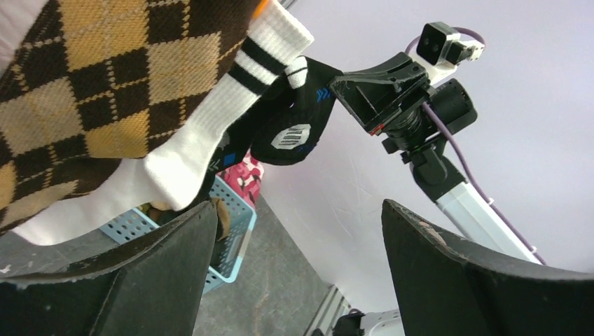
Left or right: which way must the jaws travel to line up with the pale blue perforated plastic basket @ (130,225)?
left

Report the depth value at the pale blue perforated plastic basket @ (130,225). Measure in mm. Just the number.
434

